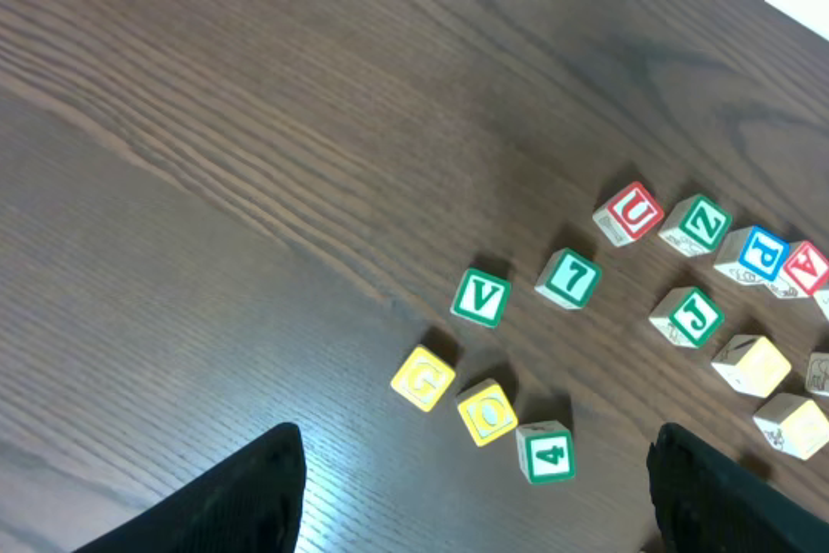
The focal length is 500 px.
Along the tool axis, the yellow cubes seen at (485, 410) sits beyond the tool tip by 172 millimeters.
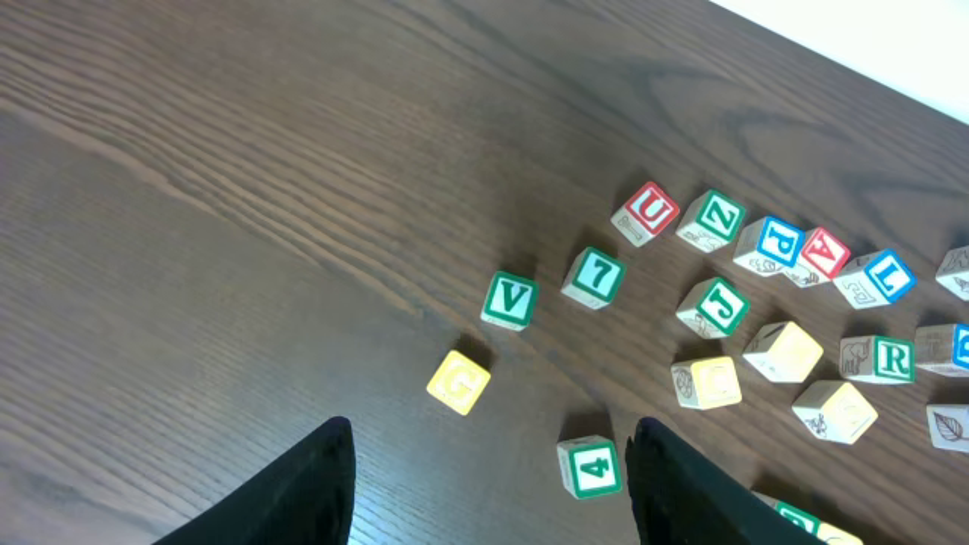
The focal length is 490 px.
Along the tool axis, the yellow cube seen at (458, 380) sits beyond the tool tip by 173 millimeters.
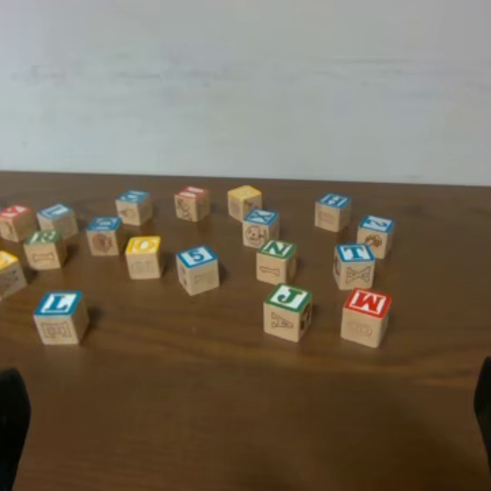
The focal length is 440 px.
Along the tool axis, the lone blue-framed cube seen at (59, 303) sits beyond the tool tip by 226 millimeters.
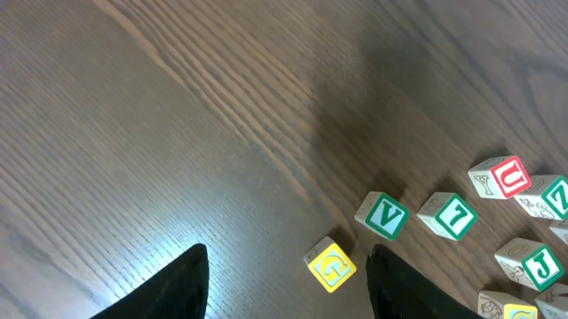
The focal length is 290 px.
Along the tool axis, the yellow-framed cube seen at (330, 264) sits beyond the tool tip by 102 millimeters.
